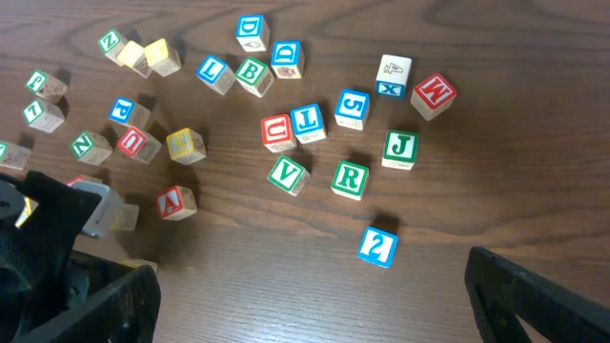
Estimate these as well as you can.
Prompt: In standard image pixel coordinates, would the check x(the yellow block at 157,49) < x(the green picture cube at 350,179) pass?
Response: yes

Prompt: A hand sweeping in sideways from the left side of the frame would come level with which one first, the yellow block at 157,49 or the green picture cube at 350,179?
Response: the yellow block

